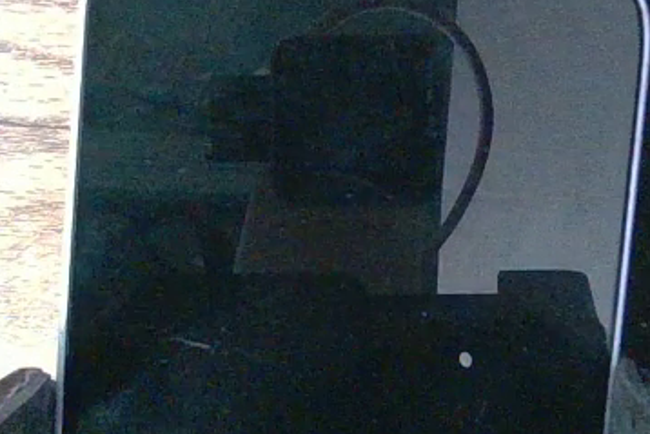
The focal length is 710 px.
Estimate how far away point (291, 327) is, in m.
0.09
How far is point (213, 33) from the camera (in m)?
0.09
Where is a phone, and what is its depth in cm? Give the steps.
Pixel: (356, 133)
Edges: (70, 246), (624, 283)
Apparent size = sqrt((624 - 70)**2 + (283 - 246)**2) = 555 px
Physical size ~ 7.1 cm
Distance from the camera = focal length * physical size / apparent size = 710 * 7.1 / 555 = 9.1 cm
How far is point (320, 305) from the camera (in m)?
0.09
